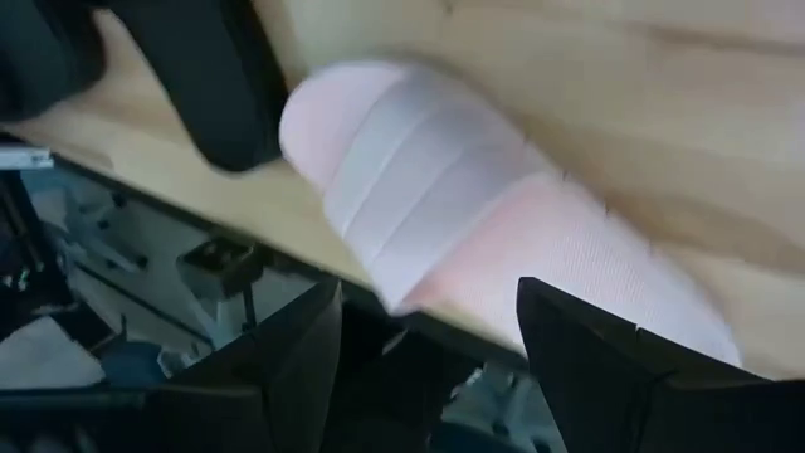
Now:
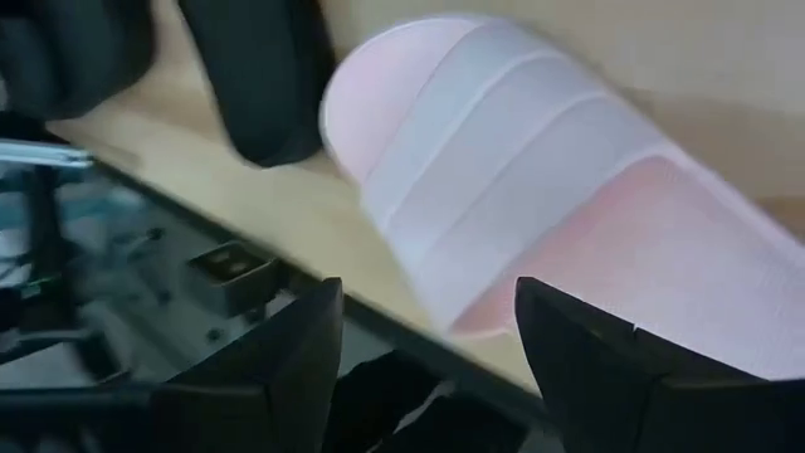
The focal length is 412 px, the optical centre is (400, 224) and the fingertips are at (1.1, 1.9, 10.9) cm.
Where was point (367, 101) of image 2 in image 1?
[318, 125]
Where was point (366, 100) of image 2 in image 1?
[317, 124]
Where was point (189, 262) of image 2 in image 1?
[183, 258]
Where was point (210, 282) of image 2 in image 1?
[204, 272]
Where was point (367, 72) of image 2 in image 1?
[316, 103]
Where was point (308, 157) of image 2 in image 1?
[270, 162]
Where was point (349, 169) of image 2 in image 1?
[310, 178]
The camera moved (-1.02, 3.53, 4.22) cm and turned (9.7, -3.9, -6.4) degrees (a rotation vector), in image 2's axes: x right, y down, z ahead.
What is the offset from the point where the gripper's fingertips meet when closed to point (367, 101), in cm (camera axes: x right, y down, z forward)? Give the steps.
Same point in image 1: (318, 125)
Lens distortion: small
Corrected for the turn = (318, 125) rotated by (-9.7, 3.9, 6.4) degrees = (356, 190)
Parallax in y = 190 - 101 = 89 px
Pixels from centre = 190 - 224 = -34 px
Depth = (focal length * move down - pixels from centre * move ahead) / parallax = (412 * 3.53 - (-34) * 4.22) / 89 = (1454.36 - (-143.48)) / 89 = 1597.84 / 89 = 18.0 cm
Right of the camera = (x - centre x) * depth / focal length = (367 - 400) * 18.0 / 412 = -1.4 cm
Down from the camera = (y - centre y) * depth / focal length = (101 - 224) * 18.0 / 412 = -5.4 cm
Offset = (right, down, depth) - fingertips = (-1.4, -5.4, 18.0) - (1.1, 1.9, 10.9) = (-2.5, -7.3, 7.1) cm
Between the fingers? no
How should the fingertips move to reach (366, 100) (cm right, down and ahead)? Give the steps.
Same point in image 1: (317, 124)
Lens distortion: small
Corrected for the turn = (317, 124) rotated by (-9.7, 3.9, 6.4) degrees = (355, 189)
Parallax in y = 189 - 100 = 89 px
Pixels from centre = 189 - 224 = -35 px
Depth = (focal length * move down - pixels from centre * move ahead) / parallax = (412 * 3.53 - (-35) * 4.22) / 89 = (1454.36 - (-147.7)) / 89 = 1602.06 / 89 = 18.0 cm
Right of the camera = (x - centre x) * depth / focal length = (366 - 400) * 18.0 / 412 = -1.5 cm
Down from the camera = (y - centre y) * depth / focal length = (100 - 224) * 18.0 / 412 = -5.4 cm
Offset = (right, down, depth) - fingertips = (-1.5, -5.4, 18.0) - (1.1, 1.9, 10.9) = (-2.6, -7.3, 7.1) cm
Between the fingers? no
